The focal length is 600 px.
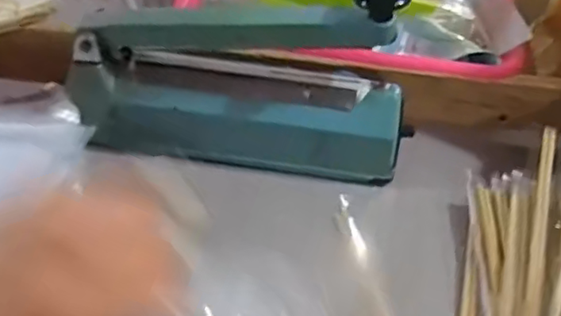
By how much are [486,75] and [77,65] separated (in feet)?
1.249

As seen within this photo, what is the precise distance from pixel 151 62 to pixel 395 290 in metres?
0.291

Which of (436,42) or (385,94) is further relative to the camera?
(436,42)

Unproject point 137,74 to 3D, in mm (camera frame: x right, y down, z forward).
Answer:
(-128, -75, 540)

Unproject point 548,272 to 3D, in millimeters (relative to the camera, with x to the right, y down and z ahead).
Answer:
(203, 87, 452)

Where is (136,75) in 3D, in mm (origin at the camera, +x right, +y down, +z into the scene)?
(-129, -73, 541)

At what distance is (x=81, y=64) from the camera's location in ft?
1.737

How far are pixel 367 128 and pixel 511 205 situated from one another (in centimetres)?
14.0

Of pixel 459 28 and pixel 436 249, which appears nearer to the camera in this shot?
pixel 436 249

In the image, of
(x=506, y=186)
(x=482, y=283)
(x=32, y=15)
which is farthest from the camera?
(x=32, y=15)

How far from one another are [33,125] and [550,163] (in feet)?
1.506

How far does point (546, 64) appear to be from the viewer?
79.1cm

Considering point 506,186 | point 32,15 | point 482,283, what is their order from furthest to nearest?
point 32,15, point 506,186, point 482,283

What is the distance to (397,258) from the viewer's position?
516 mm

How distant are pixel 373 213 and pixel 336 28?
0.168 m

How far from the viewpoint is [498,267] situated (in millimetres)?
482

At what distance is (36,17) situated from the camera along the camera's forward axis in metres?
0.602

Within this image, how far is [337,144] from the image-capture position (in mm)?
543

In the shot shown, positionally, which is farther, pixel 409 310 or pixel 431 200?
pixel 431 200

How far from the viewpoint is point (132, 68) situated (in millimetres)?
540

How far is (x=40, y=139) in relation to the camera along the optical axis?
526 mm

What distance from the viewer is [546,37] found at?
828mm

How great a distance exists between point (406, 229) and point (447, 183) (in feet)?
0.218
